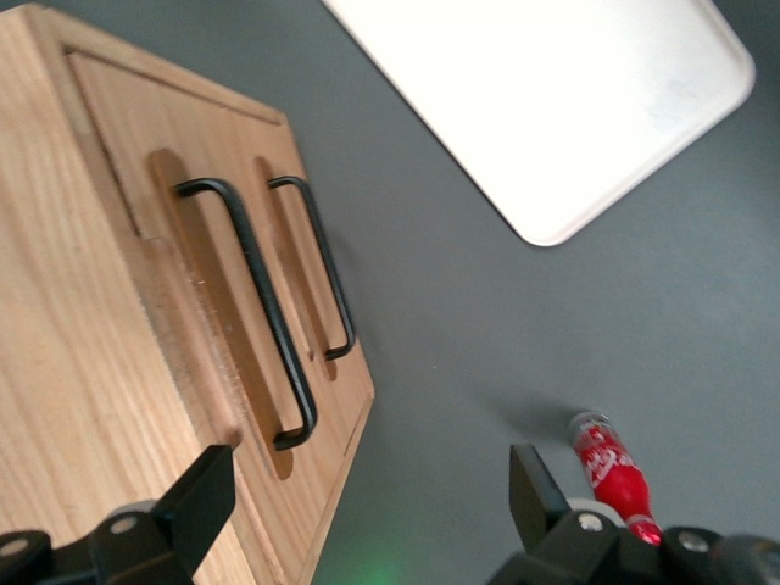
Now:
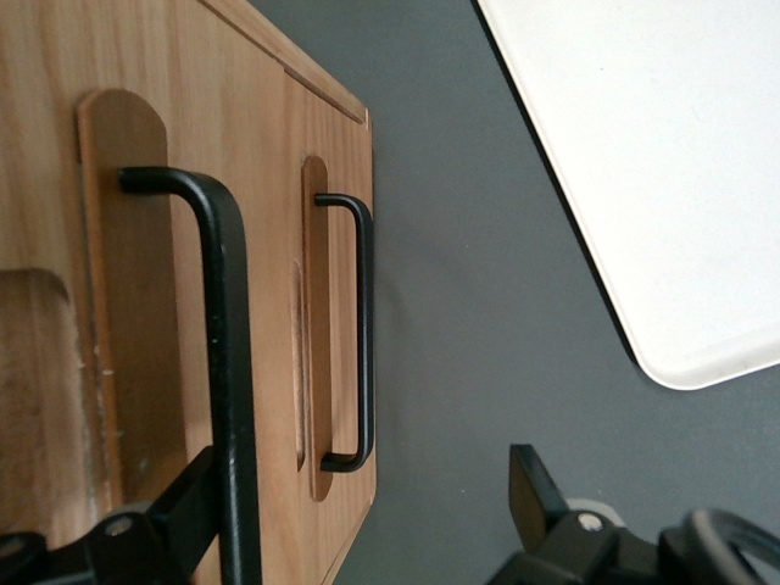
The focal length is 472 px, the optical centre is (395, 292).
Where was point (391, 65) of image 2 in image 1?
[289, 76]
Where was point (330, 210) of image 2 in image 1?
[280, 190]
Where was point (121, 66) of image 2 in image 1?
[157, 136]
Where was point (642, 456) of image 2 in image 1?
[545, 299]
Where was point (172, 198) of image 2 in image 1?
[198, 196]
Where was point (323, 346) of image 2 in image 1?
[302, 279]
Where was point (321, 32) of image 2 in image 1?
[229, 66]
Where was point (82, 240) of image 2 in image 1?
[172, 222]
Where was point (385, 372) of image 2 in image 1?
[354, 300]
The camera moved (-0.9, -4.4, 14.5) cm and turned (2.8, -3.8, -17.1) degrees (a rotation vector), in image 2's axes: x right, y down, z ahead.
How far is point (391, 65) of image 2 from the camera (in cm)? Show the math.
Same point in image 1: (289, 76)
Lens distortion: small
Corrected for the turn = (289, 76) rotated by (-2.8, 3.8, 17.1) degrees = (385, 88)
Parallax in y = 88 - 65 = 23 px
Pixels from centre = 88 - 292 = -204 px
Depth = (focal length · move down - pixels from centre · move ahead) / parallax = (472 · (-4.4) - (-204) · 14.5) / 23 = (-2076.8 - (-2958)) / 23 = 881.2 / 23 = 38.3 cm
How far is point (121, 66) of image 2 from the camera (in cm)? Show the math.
Same point in image 1: (157, 136)
Lens distortion: small
Corrected for the turn = (157, 136) rotated by (-2.8, 3.8, 17.1) degrees = (248, 109)
Parallax in x = 248 - 121 = 127 px
Pixels from centre = 248 - 395 = -147 px
Depth = (focal length · move right - pixels from centre · move ahead) / parallax = (472 · (-0.9) - (-147) · 14.5) / 127 = (-424.8 - (-2131.5)) / 127 = 1706.7 / 127 = 13.4 cm
